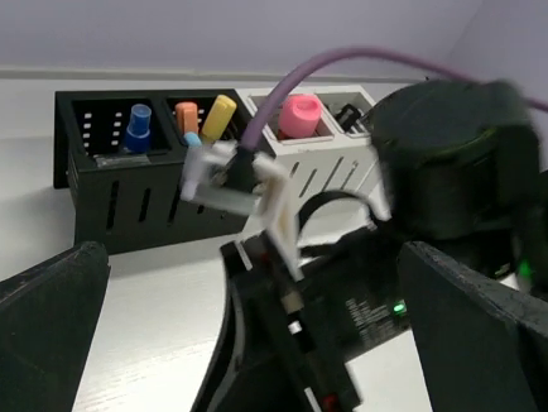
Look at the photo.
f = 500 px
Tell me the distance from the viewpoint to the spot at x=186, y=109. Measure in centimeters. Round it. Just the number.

49

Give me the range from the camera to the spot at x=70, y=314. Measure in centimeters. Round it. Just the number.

13

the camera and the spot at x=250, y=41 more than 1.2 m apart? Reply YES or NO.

NO

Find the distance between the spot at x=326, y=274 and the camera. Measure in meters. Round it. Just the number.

0.23

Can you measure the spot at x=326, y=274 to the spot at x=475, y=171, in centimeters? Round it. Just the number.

8

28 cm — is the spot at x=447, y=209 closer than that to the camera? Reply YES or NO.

YES

